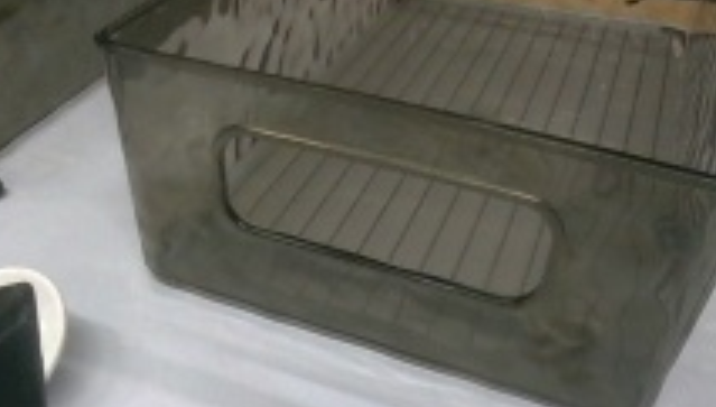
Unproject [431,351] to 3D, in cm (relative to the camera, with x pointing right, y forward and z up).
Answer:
(1.9, 19.3, -4.0)

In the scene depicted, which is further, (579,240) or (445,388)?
(445,388)

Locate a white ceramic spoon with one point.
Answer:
[48, 311]

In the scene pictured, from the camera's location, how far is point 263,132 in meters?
0.173

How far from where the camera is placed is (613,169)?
0.145m

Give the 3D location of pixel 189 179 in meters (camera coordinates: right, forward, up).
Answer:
(-0.044, 0.191, 0.006)

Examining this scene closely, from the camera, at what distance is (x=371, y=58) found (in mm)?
350

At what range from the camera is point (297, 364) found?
0.197 meters

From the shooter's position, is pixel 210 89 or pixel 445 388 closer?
pixel 210 89

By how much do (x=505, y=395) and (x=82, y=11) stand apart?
0.228m

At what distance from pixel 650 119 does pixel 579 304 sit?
0.170 metres

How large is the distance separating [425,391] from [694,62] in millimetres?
224

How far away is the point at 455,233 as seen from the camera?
0.242 meters

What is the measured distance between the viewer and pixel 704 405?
0.191m

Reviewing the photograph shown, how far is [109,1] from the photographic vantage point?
0.318 m

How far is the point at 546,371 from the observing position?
18.2cm

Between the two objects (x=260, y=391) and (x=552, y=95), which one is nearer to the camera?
(x=260, y=391)

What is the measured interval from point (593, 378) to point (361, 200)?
10.5 cm
